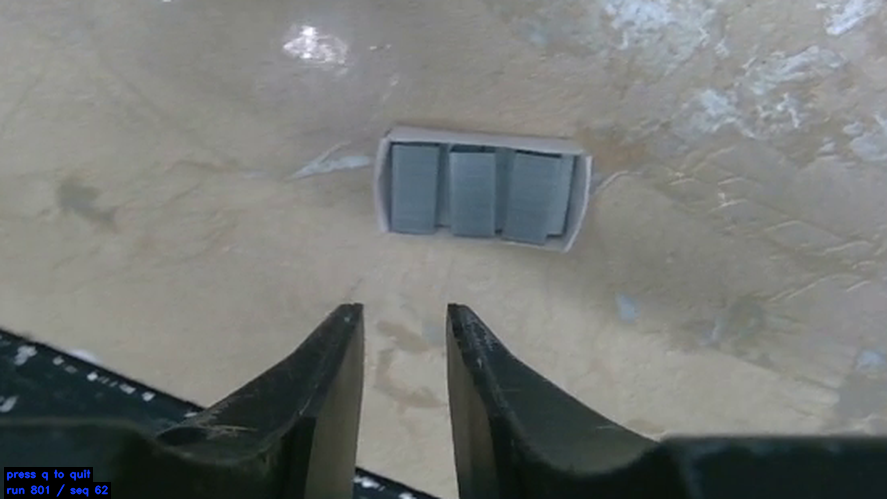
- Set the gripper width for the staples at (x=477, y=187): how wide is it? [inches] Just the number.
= 0.5
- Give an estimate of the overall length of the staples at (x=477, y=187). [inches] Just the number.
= 1.0
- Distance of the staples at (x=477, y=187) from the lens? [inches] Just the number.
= 7.0
